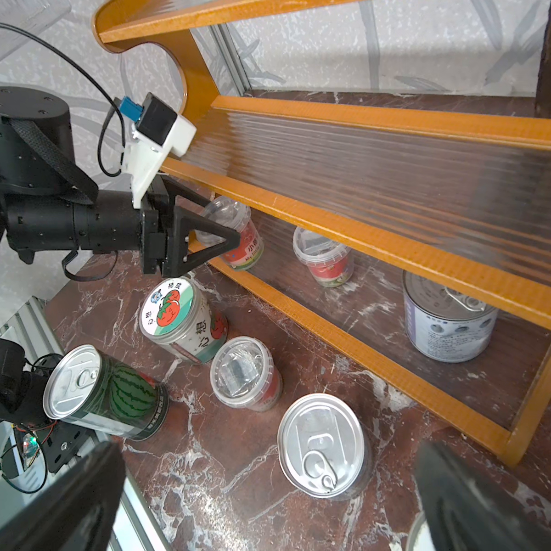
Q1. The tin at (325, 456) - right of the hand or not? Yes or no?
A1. Yes.

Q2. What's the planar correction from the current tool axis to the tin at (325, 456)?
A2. 4.7 cm to the right, 15.1 cm down.

